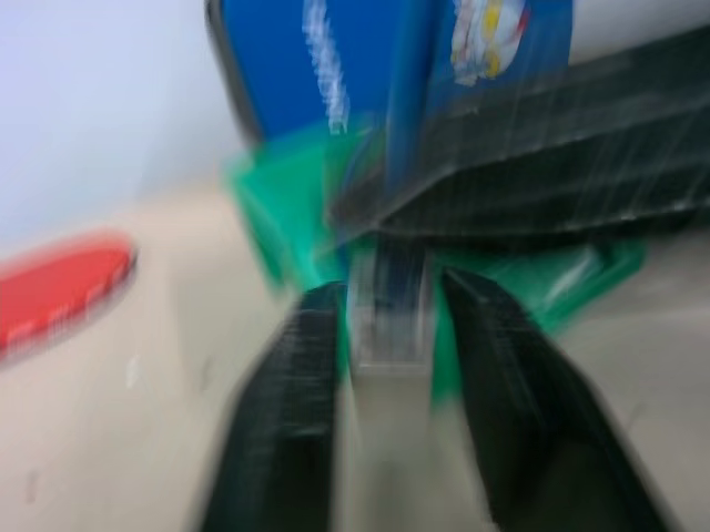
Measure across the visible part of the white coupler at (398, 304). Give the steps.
Physical size ≈ 1.7 cm
Edge pixels: (347, 306), (434, 304)
Size in pixels = √((434 - 347)² + (306 - 304)²) = 87 px
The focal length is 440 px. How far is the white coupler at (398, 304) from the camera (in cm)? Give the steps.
Distance = focal length × physical size / size in pixels = 440 × 1.7 / 87 = 8.6 cm
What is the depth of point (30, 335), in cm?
28.5
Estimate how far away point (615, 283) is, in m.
0.181
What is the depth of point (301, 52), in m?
0.369
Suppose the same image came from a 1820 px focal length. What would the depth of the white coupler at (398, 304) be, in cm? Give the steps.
Distance = focal length × physical size / size in pixels = 1820 × 1.7 / 87 = 35.6 cm
